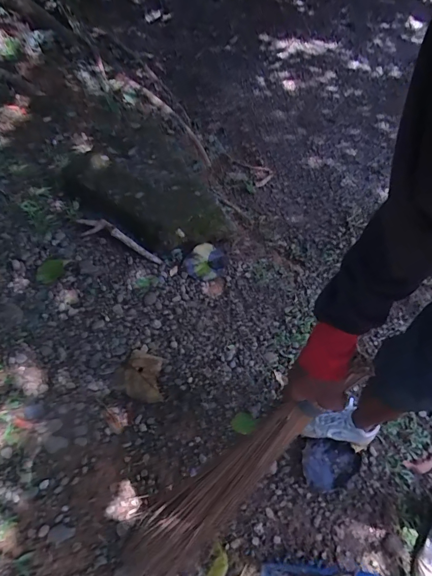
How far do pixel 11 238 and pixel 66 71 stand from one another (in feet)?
2.854

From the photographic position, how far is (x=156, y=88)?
204.9 centimetres

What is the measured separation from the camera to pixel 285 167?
2.015 meters

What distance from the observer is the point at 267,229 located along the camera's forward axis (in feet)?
5.503

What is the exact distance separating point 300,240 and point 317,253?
0.354 feet

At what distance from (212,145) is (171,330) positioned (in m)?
1.255

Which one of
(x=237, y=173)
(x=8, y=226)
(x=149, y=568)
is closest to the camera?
(x=149, y=568)

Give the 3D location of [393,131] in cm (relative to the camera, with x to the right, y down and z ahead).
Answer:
(105.8, -93.7, 225.2)

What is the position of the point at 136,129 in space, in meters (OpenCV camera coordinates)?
(-0.336, -0.671, 1.593)

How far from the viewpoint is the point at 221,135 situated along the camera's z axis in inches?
84.84

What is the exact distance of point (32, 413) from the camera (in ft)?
3.191

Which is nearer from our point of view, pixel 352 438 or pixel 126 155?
pixel 352 438

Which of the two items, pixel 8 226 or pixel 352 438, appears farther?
pixel 8 226

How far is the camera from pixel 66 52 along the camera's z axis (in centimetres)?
161.7

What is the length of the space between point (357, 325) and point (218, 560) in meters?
0.703

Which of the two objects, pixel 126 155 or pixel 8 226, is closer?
pixel 8 226

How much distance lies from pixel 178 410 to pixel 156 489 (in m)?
0.200

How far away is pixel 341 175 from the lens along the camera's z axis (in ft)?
6.345

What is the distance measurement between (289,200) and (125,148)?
81.0 cm

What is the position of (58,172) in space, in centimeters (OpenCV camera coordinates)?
(-57.3, -41.8, 136.9)

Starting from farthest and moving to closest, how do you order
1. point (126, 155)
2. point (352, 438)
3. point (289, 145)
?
point (289, 145), point (126, 155), point (352, 438)

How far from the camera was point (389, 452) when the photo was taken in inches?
42.02

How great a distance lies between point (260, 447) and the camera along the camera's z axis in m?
0.602
